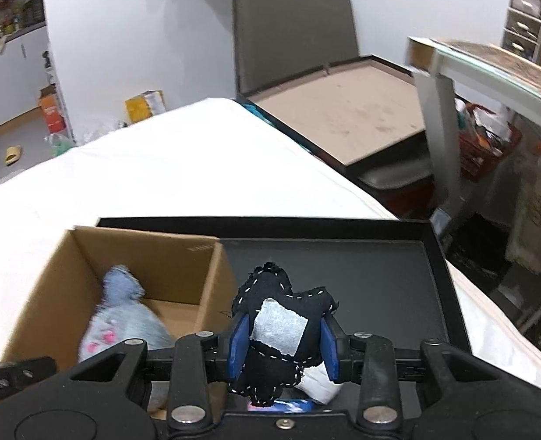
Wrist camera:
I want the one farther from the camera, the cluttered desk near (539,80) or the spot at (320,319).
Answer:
The cluttered desk near (539,80) is the farther one.
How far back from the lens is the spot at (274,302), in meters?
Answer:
It's about 0.134 m away.
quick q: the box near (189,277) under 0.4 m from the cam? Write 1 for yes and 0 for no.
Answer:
1
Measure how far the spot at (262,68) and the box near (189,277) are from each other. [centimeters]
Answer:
The distance is about 62.5 cm.
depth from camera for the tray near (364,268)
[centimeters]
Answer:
33.7 cm, roughly.
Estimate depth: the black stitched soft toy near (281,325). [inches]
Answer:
Approximately 5.1 in.
